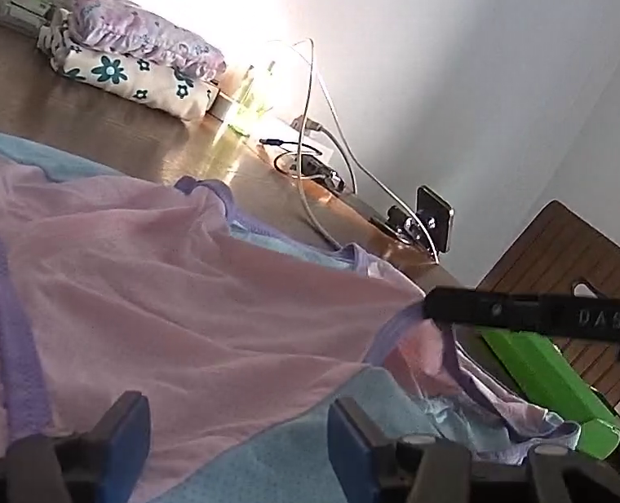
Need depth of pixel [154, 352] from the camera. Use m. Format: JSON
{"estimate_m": 0.202}

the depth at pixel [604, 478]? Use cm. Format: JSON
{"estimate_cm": 8.5}

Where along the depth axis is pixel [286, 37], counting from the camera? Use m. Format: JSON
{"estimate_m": 0.904}

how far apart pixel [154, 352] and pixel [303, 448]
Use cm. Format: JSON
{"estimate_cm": 6.1}

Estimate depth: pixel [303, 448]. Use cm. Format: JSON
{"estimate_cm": 20.3}

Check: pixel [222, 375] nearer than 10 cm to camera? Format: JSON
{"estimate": false}

